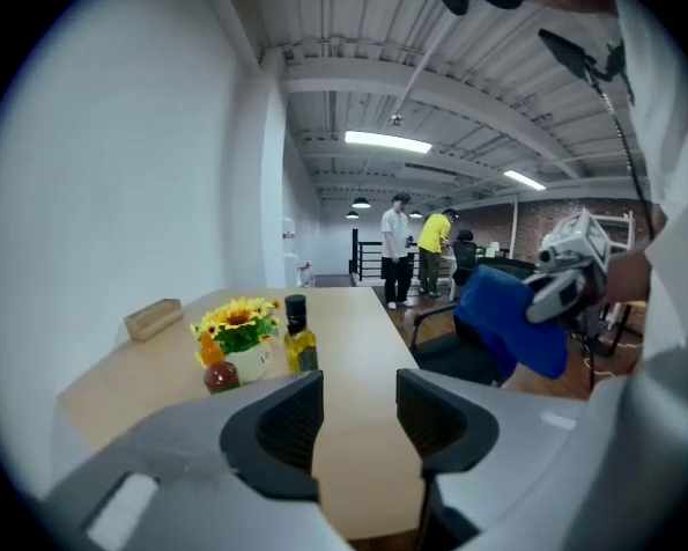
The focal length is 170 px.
Query: what depth is the black cap at [296, 311] at
Result: 10.5 in.
Query: Find the distance between point [464, 333] and point [357, 225].
Result: 188.2 in.
Query: Compute the norm of the vector from point [382, 293] to the black cap at [296, 311].
Result: 124.8 in.
Query: how far point [256, 280] from the little red-and-orange bottle at [219, 373]
Result: 47.8 in.
